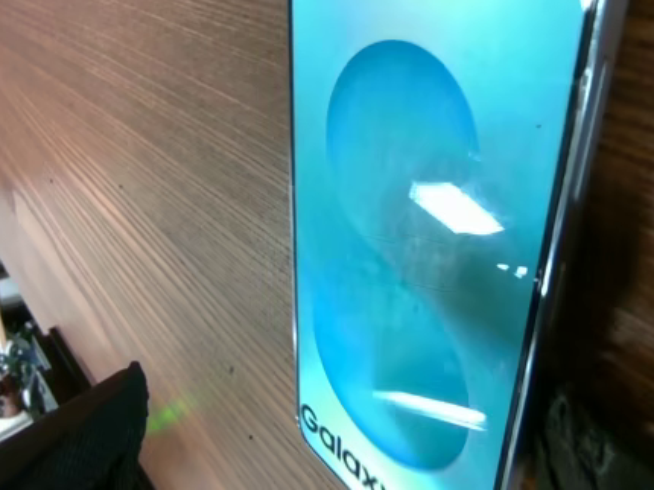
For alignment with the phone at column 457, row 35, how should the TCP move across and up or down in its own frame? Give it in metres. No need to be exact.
0.02 metres to the right and 0.06 metres up
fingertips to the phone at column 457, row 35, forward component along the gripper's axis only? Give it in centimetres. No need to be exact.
1 centimetre
